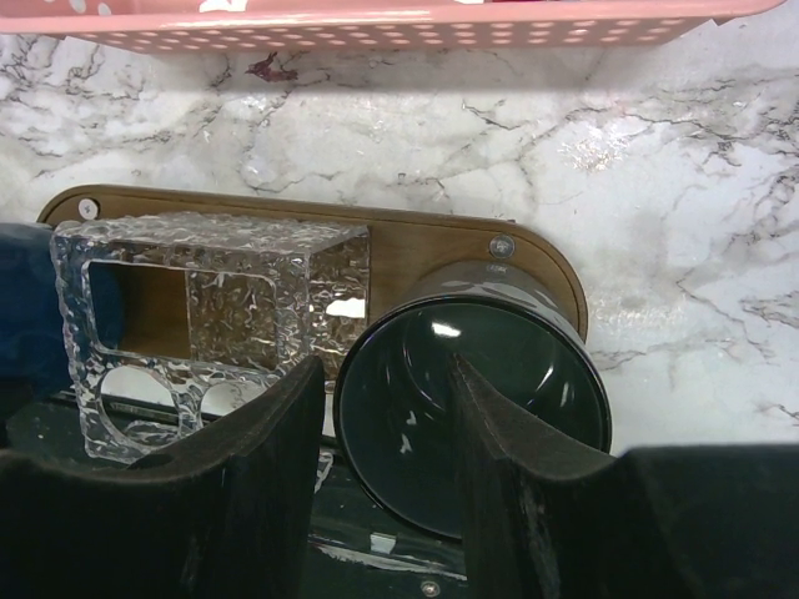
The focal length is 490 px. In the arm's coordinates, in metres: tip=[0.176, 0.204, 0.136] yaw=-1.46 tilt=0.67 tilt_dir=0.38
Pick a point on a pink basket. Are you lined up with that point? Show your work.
Pink basket: pixel (140, 25)
Going straight down, the gripper lands at: (441, 288)
Gap right in the image ≈ -0.098 m
Gap up in the image ≈ 0.114 m
Image right, in the arm's axes = (cos(yaw), sin(yaw)) = (cos(-1.46), sin(-1.46)) = (0.111, -0.994)
Image up, in the arm's axes = (-sin(yaw), cos(yaw)) = (0.994, 0.111)
Move = gap right · image right + gap up · image up = -0.098 · (0.111, -0.994) + 0.114 · (0.994, 0.111) = (0.102, 0.110) m
New position = tip + move = (0.176, 0.204) + (0.102, 0.110) = (0.278, 0.314) m
Length of the move = √(0.102² + 0.110²) = 0.150 m
Lined up (within 0.02 m)? 0.150 ≥ 0.02, so no
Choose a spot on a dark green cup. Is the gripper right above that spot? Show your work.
Dark green cup: pixel (397, 408)
Going straight down, the gripper lands at: (441, 288)
Gap right in the image ≈ -0.009 m
Gap up in the image ≈ -0.039 m
Image right, in the arm's axes = (cos(yaw), sin(yaw)) = (cos(-1.46), sin(-1.46)) = (0.111, -0.994)
Image up, in the arm's axes = (-sin(yaw), cos(yaw)) = (0.994, 0.111)
Move = gap right · image right + gap up · image up = -0.009 · (0.111, -0.994) + (-0.039) · (0.994, 0.111) = (-0.040, 0.005) m
New position = tip + move = (0.176, 0.204) + (-0.040, 0.005) = (0.136, 0.209) m
Length of the move = √((-0.040)² + 0.005²) = 0.040 m
Lined up (within 0.02 m)? 0.040 ≥ 0.02, so no
